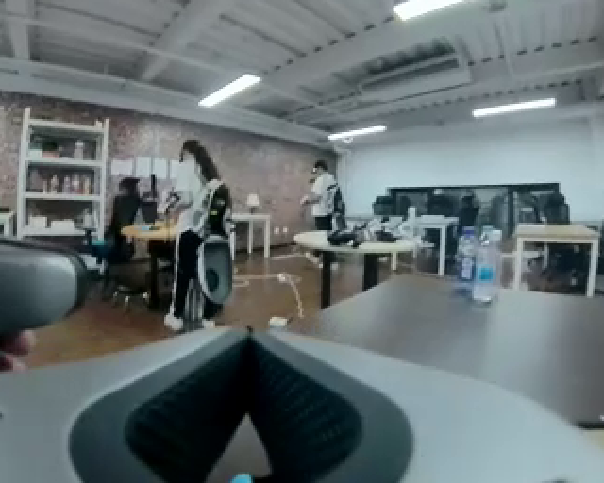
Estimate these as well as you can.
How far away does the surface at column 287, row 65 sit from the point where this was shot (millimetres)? It's roughly 3414 mm from the lens.
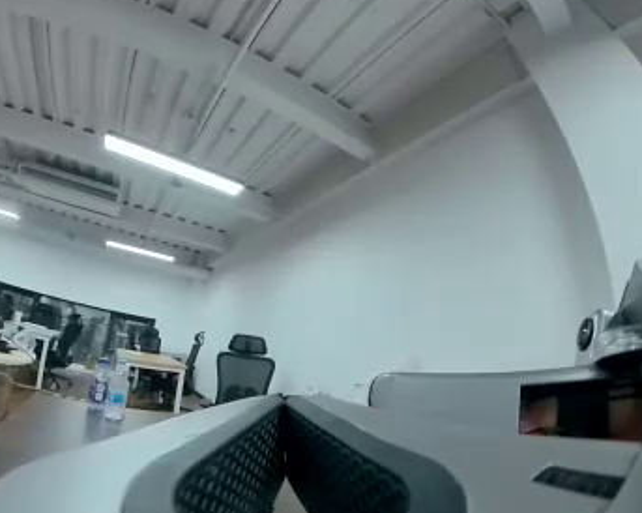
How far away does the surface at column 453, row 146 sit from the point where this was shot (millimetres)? It's roughly 1902 mm from the lens.
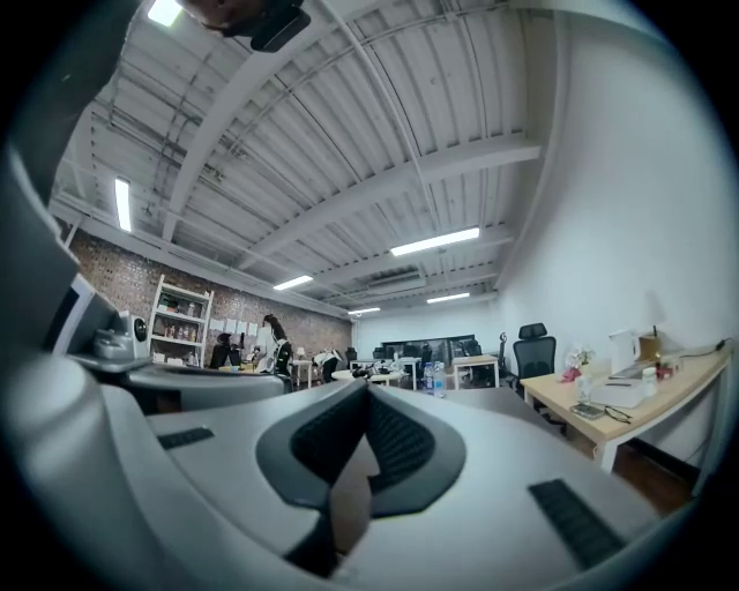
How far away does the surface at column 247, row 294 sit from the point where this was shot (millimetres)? It's roughly 3800 mm from the lens.
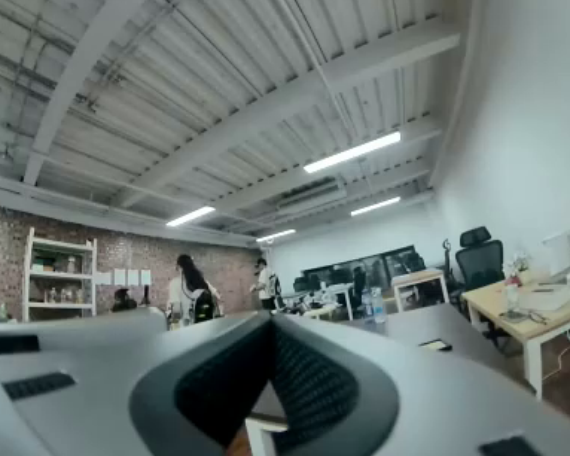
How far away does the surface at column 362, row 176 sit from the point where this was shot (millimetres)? It's roughly 4761 mm from the lens.
